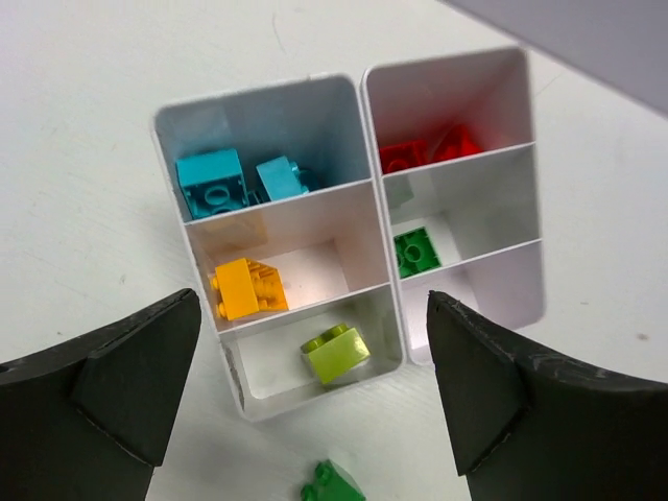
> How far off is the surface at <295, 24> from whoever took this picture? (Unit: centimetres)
Close to 35.4 centimetres.
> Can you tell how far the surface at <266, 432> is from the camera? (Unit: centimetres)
27.5 centimetres, roughly.
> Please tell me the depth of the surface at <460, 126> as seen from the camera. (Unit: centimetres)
Its depth is about 26.7 centimetres.
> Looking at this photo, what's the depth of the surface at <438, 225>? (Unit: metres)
Maybe 0.324 metres.
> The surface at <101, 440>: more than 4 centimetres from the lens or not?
yes
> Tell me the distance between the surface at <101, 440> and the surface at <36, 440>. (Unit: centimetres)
Roughly 2.1 centimetres.
